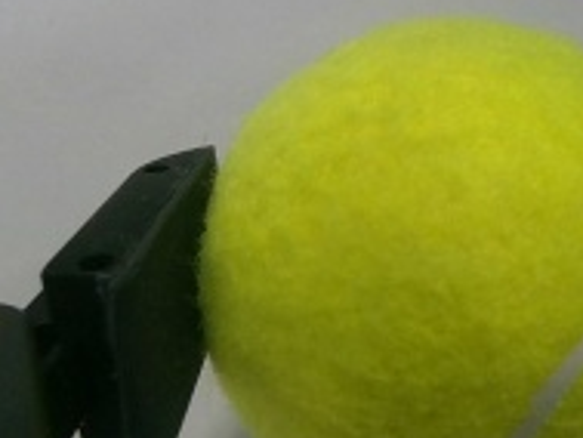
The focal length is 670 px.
Compare the depth of the point at (371, 87) and the point at (192, 414); which is closer to the camera?
A) the point at (371, 87)
B) the point at (192, 414)
A
Compare the depth of the point at (350, 26) and the ball located at (458, 266); which is closer to the camera?
A) the point at (350, 26)
B) the ball located at (458, 266)
B
Compare the depth of the point at (63, 109) and the point at (272, 239); which is closer to the camera?
A) the point at (272, 239)
B) the point at (63, 109)
A
how about the point at (476, 50), is it farther than 3 centimeters from the camera
A) No
B) Yes
B
